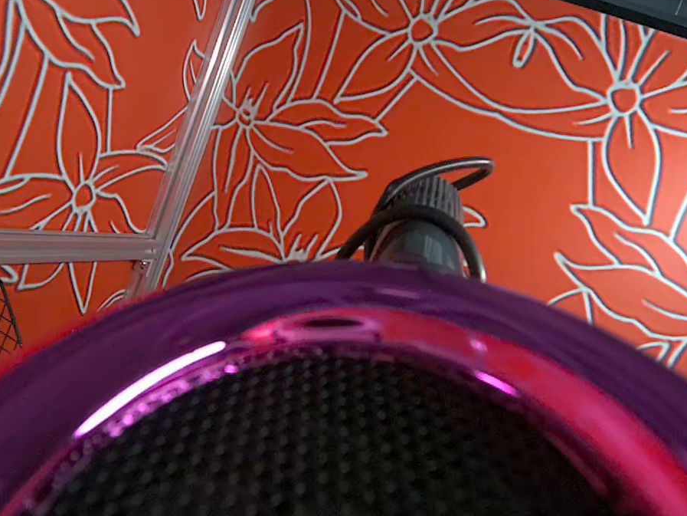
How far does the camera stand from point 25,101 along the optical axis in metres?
0.519

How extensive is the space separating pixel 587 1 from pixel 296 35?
42.6cm

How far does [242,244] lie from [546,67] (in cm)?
53.4

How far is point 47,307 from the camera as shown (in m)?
0.658

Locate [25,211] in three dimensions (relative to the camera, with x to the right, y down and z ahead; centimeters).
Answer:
(-36.3, -4.9, 57.3)

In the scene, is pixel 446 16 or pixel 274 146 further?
pixel 274 146

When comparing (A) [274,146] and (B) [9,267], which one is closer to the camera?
(B) [9,267]

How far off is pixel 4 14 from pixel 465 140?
0.594m

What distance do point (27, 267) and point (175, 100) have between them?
28.0cm

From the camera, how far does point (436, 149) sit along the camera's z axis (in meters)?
0.801

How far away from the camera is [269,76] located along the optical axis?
840 mm

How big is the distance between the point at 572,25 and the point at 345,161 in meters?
0.369

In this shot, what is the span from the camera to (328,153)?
0.838 m

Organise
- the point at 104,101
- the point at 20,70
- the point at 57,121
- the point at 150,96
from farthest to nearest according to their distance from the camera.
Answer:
the point at 150,96, the point at 104,101, the point at 57,121, the point at 20,70

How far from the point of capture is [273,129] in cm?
85.0

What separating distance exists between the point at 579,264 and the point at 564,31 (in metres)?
0.309

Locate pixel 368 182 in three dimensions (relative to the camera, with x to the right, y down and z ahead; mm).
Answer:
(39, -114, 830)

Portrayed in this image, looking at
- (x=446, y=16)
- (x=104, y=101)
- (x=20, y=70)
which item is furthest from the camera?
(x=446, y=16)

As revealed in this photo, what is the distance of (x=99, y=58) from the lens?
58.0 cm

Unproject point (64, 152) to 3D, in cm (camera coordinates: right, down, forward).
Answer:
(-32.5, -11.5, 58.8)

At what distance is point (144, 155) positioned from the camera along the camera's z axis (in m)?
0.699

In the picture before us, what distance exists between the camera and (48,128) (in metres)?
0.554

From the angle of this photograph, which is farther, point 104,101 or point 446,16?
point 446,16
